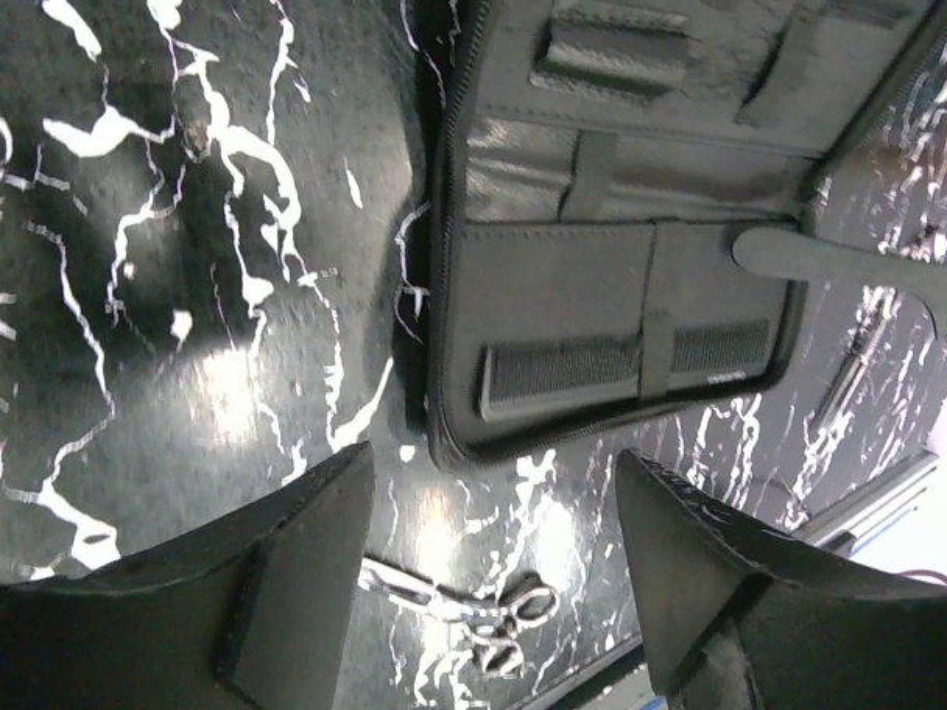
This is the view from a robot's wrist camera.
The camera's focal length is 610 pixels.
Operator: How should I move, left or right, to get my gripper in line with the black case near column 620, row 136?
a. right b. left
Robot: a
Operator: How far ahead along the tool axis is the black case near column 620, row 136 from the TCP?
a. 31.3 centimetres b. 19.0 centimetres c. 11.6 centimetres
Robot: c
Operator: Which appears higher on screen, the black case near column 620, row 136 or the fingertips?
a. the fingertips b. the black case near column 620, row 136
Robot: b
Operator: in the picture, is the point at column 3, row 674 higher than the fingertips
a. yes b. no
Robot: b
